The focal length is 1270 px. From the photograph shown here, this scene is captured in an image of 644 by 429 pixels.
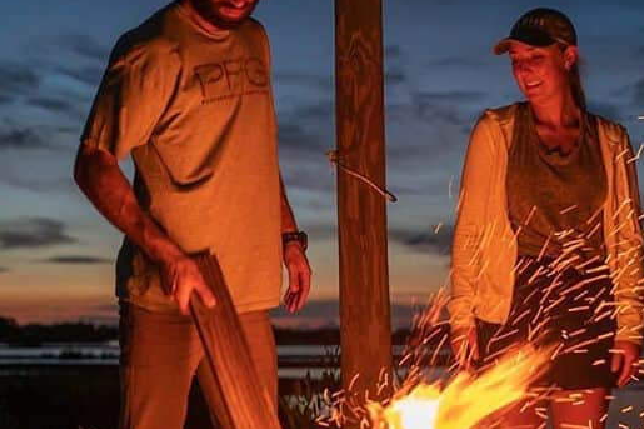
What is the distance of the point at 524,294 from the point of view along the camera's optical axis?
4536 millimetres

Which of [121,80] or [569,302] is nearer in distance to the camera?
[121,80]

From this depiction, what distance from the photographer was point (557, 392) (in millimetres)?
4540

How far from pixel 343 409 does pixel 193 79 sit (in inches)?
43.3

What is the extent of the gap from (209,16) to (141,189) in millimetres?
571

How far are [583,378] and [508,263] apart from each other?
50cm

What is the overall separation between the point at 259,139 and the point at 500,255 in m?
1.05

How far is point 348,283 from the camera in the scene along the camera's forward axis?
390 cm

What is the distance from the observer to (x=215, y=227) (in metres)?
3.98

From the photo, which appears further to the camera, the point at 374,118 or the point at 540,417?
the point at 540,417

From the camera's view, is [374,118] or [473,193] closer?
[374,118]

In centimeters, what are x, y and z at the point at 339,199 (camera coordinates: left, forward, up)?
(-5, 390, 5)

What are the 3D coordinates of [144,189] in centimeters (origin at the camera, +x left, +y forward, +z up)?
(55, 400, 8)

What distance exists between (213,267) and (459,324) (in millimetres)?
1318

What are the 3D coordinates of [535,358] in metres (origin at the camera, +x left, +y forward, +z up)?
(-0.77, 4.53, -0.52)

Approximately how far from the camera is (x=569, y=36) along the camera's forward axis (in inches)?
181

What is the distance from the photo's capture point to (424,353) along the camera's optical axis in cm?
453

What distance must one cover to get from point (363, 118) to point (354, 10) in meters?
0.32

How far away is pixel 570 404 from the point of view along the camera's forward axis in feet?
15.1

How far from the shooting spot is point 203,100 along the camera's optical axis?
3.94 m

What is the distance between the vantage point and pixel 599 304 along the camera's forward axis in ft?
14.9
